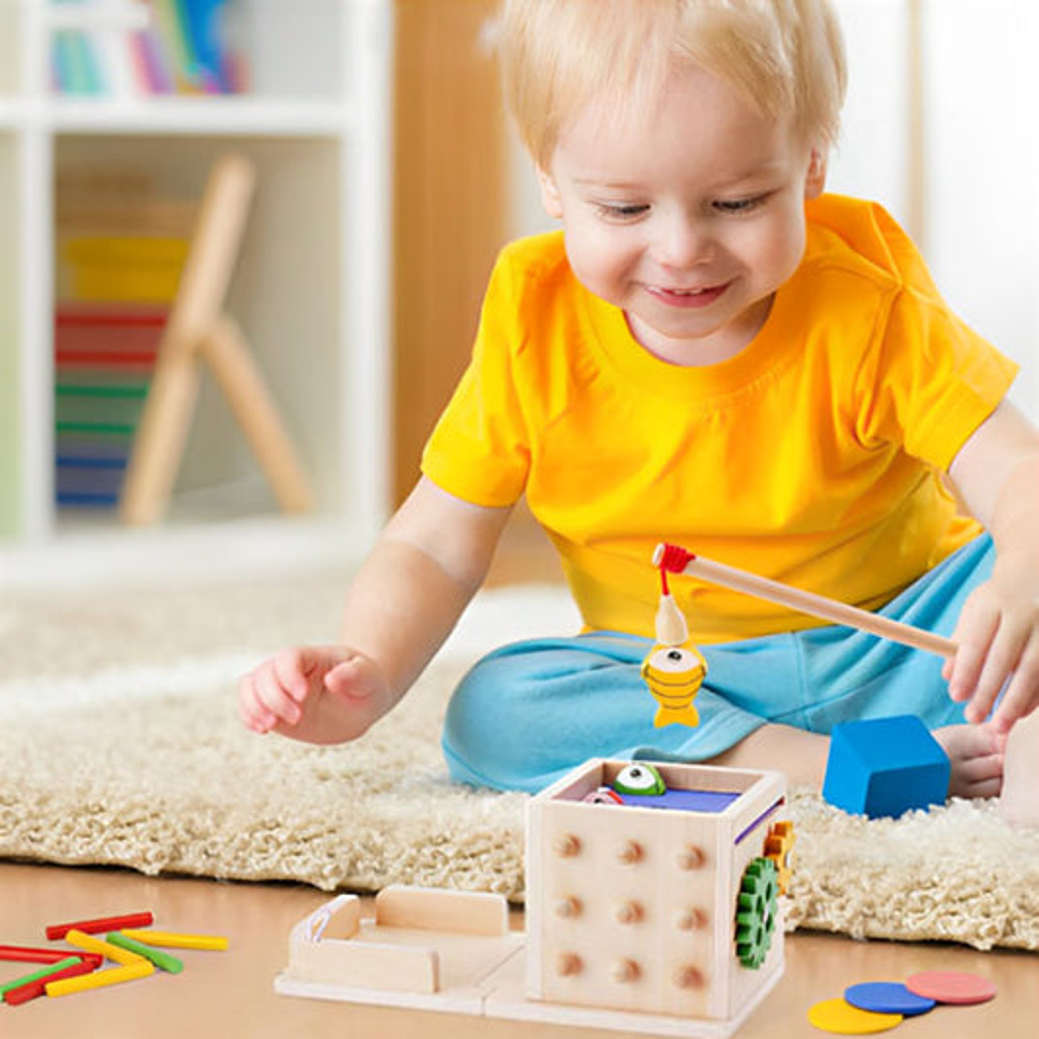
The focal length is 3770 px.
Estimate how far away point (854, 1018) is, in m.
1.897
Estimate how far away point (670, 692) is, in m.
1.965
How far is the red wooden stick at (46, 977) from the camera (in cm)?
194.7
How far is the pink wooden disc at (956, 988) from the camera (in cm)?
193.6
